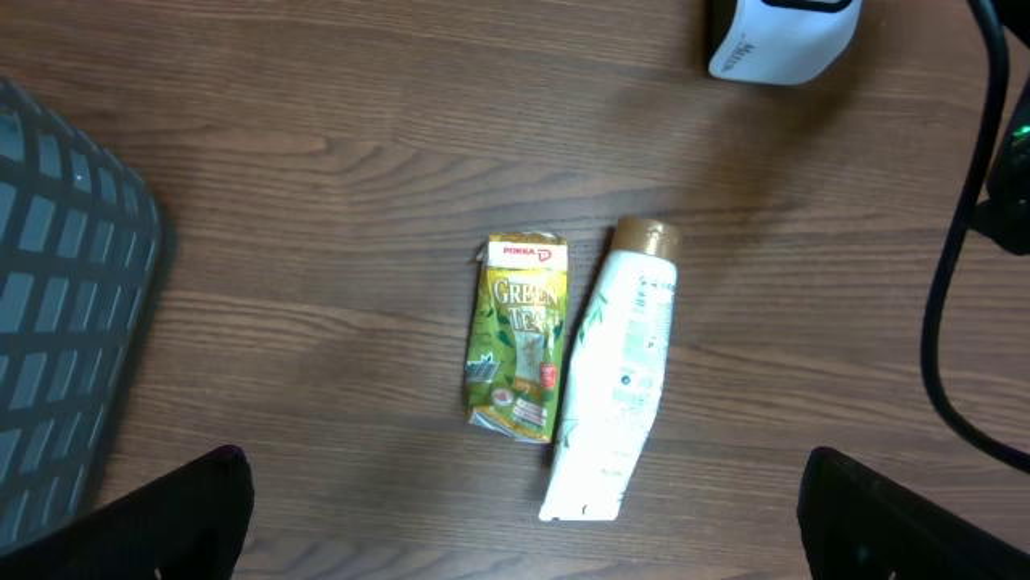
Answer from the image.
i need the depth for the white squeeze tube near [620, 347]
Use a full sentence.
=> The estimated depth of the white squeeze tube near [620, 347] from the camera is 35.1 cm.
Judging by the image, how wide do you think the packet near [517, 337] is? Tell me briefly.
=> Width-wise, the packet near [517, 337] comes in at 6.5 cm.
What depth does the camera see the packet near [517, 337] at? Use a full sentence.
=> Seen from the camera, the packet near [517, 337] lies at a depth of 34.0 cm.
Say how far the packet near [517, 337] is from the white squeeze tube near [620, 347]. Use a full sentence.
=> The straight-line distance between the packet near [517, 337] and the white squeeze tube near [620, 347] is 7.0 cm.
